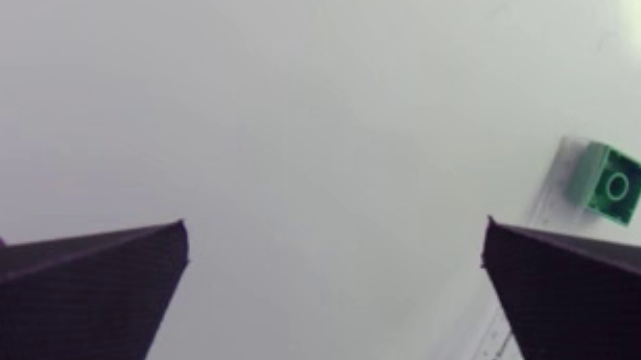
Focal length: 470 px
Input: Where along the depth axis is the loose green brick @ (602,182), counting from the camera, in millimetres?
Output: 202 millimetres.
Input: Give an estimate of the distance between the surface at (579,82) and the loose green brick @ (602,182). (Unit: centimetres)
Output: 5.1 centimetres.
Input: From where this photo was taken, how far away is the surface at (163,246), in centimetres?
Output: 9.8 centimetres.
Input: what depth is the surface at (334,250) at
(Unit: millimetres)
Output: 222 millimetres.
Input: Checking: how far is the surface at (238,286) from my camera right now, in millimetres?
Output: 226 millimetres.
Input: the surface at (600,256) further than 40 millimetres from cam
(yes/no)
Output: Yes.
